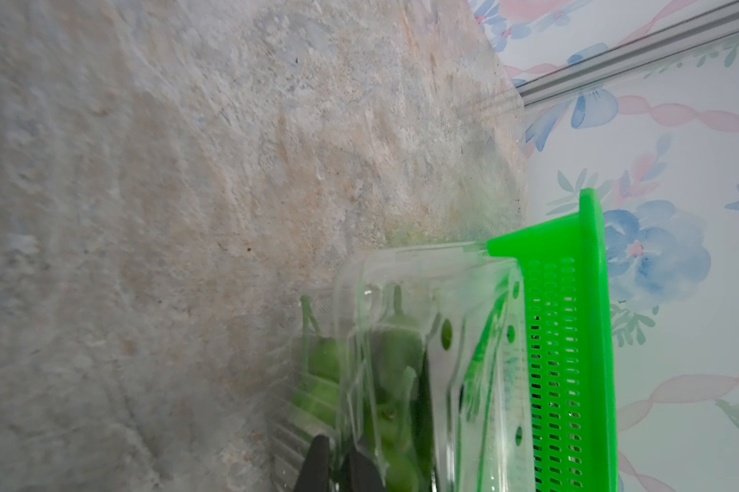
1. You're trying to reach the green basket located at (559,248). Move left or right?
Right.
2. How far forward is the green basket located at (559,248), measured from the fingertips along where the gripper points? A rough figure will do.
18 cm.
